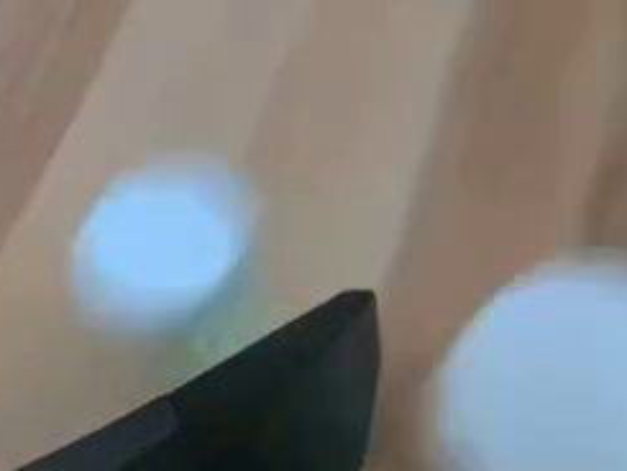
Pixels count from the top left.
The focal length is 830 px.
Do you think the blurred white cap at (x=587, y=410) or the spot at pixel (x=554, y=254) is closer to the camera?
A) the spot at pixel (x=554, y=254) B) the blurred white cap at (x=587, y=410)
B
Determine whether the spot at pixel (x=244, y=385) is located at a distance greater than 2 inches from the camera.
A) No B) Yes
B
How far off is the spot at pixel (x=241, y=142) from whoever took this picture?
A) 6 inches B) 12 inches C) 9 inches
C
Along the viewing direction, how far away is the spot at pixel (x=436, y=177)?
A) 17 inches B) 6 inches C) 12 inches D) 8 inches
D
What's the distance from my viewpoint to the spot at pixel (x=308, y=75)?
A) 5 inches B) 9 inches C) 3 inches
B
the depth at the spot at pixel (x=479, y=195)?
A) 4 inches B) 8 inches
B
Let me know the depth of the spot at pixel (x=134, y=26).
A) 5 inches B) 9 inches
B
